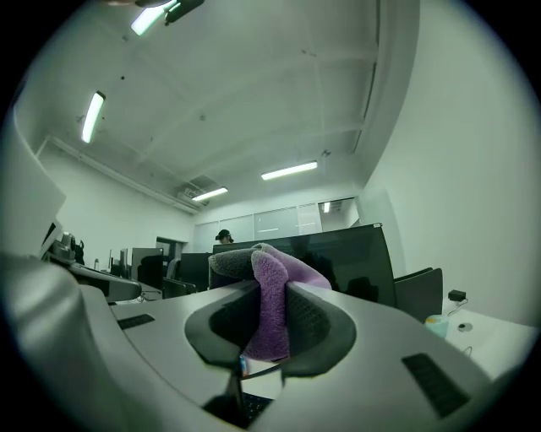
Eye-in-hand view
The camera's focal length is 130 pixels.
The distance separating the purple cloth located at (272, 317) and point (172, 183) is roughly 5.08 metres.
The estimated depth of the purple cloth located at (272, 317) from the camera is 0.09 metres.
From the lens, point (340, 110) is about 2.13 metres away.
